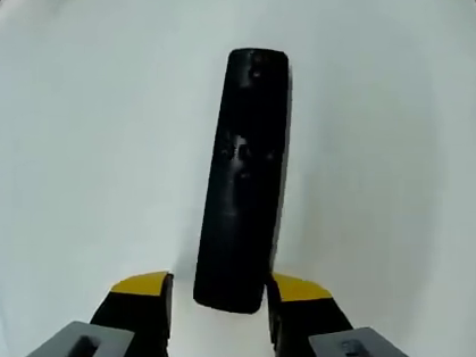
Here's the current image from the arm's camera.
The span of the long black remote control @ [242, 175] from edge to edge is 4.1 cm.
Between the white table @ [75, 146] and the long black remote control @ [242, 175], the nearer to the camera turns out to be the long black remote control.
